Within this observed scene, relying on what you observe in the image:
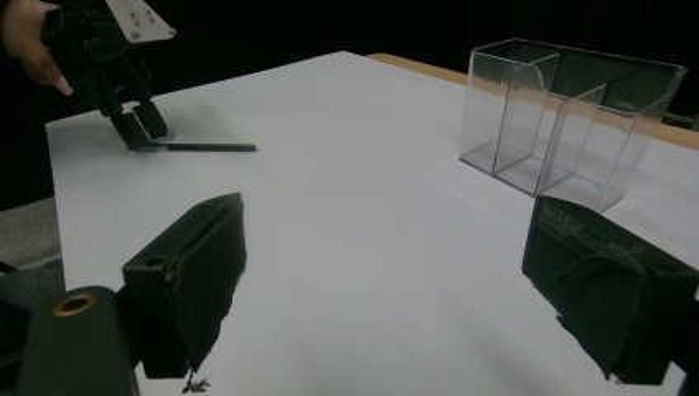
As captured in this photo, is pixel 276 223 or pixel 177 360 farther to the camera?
pixel 276 223

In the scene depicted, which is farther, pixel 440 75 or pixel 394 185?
pixel 440 75

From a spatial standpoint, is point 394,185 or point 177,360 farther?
point 394,185

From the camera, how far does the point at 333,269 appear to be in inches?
9.49

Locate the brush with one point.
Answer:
(206, 147)

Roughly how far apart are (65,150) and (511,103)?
48.1cm

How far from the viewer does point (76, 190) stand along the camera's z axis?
34.4cm

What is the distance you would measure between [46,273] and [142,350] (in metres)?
0.368

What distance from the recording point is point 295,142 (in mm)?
397

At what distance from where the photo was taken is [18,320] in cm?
22.3

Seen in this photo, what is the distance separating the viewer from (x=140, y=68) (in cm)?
38.9

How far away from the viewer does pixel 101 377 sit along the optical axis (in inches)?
1.84

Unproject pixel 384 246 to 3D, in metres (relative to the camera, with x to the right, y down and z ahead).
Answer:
(0.026, 0.035, 0.256)

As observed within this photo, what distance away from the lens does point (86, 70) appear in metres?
0.329

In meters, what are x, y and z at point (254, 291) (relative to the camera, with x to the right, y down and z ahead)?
(-0.061, 0.060, 0.231)

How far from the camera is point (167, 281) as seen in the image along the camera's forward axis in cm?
6.3

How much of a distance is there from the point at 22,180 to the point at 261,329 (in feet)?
4.820

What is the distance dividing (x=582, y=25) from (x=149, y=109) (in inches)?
61.87
